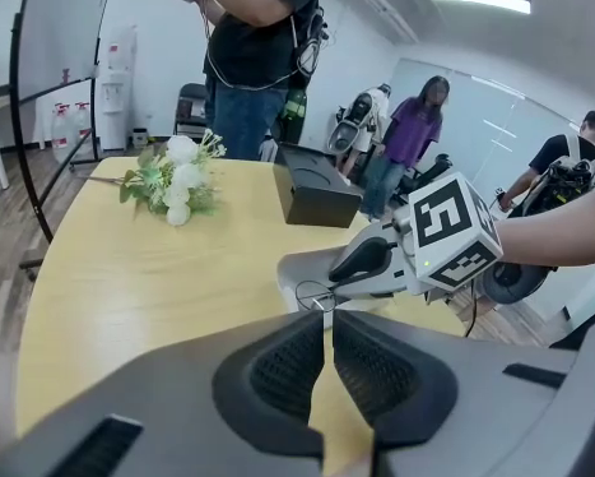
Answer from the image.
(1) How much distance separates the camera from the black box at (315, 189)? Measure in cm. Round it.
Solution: 33
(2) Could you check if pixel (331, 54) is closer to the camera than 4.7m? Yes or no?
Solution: Yes
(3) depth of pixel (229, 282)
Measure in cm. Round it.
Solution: 25
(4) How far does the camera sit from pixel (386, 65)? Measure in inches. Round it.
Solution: 114
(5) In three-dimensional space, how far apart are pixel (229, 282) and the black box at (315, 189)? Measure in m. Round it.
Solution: 0.20
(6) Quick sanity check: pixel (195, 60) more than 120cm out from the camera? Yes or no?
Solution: Yes
